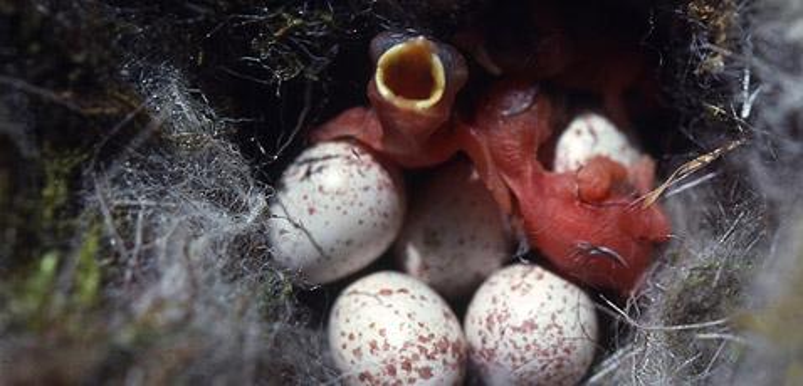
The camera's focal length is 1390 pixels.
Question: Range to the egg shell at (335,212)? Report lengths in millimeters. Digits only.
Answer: 142

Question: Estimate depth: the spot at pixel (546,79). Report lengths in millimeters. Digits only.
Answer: 151

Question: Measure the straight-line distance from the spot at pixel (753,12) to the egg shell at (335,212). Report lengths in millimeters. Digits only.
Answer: 46

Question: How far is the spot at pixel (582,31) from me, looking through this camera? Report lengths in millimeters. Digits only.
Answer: 149

